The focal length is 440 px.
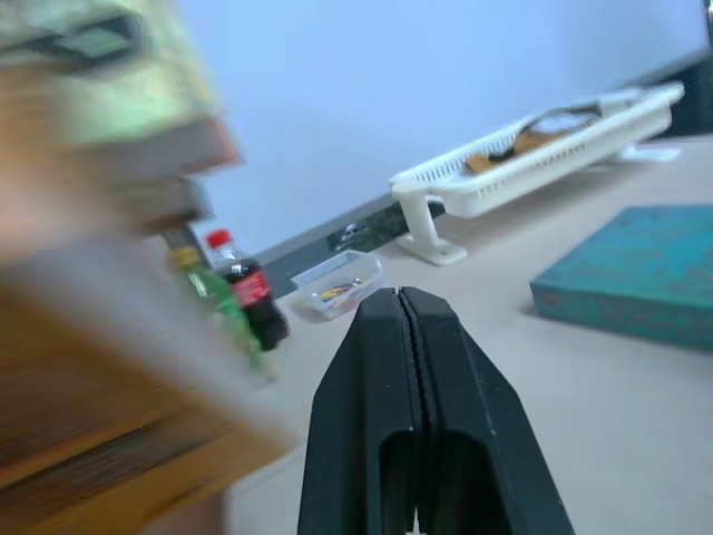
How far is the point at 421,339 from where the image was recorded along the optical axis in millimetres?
74

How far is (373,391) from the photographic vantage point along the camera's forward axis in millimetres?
64

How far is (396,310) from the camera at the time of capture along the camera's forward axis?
81mm

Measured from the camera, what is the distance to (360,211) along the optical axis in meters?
0.869

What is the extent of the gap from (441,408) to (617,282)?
12.63 inches

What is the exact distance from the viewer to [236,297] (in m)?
0.490

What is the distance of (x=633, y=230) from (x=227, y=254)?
16.33 inches

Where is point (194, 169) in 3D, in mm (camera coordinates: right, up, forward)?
(-79, 49, 213)

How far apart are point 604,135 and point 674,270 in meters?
0.299

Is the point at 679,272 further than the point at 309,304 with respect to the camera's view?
No

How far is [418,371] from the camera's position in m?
0.069

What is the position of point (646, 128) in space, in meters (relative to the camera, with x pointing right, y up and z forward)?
(0.379, 0.186, 0.570)

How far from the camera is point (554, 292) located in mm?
360

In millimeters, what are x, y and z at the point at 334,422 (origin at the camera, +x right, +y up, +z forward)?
(-3, -23, 65)

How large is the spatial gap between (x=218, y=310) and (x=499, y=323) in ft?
0.884

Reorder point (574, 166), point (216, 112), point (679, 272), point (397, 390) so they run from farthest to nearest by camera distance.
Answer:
point (574, 166)
point (679, 272)
point (216, 112)
point (397, 390)

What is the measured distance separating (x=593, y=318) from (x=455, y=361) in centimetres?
32.1

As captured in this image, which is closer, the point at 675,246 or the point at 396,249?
the point at 675,246

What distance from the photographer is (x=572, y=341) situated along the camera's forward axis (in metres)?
0.332

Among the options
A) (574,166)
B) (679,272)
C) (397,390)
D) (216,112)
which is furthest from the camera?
(574,166)

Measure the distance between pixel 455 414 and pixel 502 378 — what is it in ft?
0.046

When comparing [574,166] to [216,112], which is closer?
[216,112]

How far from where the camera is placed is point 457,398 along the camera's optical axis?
6.3 centimetres
